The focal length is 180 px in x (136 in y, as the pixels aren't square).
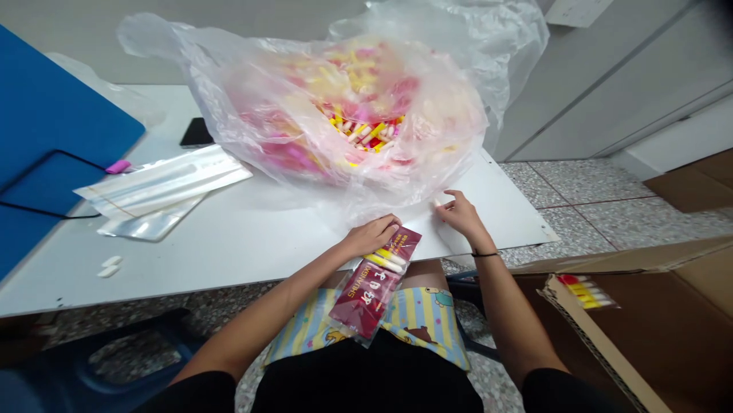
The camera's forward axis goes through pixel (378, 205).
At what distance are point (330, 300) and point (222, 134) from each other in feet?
1.362

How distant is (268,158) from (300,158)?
7.1 centimetres

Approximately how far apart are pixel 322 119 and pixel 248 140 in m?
0.132

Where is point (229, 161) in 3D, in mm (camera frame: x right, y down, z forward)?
(-334, -132, 404)

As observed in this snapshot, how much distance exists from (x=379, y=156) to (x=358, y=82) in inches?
12.36

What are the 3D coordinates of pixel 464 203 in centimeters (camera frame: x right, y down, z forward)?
(15.9, -0.5, 33.1)

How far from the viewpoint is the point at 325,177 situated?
0.363 meters

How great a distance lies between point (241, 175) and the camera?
1.349 ft

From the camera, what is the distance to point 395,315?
366mm

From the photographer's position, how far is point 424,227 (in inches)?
15.21

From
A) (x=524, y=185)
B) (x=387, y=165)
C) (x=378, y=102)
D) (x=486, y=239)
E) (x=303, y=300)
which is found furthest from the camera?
(x=524, y=185)

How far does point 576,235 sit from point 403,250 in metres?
1.678

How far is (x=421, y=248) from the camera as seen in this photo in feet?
1.159

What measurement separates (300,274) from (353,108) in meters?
0.447

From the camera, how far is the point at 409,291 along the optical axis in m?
0.390

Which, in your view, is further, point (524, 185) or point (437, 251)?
point (524, 185)

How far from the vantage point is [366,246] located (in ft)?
0.970

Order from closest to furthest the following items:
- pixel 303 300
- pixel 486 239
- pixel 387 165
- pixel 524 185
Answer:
pixel 303 300 < pixel 486 239 < pixel 387 165 < pixel 524 185

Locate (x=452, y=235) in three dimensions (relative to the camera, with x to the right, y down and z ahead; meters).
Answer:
(0.159, 0.083, 0.381)

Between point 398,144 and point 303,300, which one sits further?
point 398,144

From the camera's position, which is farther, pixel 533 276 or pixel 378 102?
pixel 378 102

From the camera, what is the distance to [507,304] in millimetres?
253

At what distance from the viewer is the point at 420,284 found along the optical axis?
0.400 meters
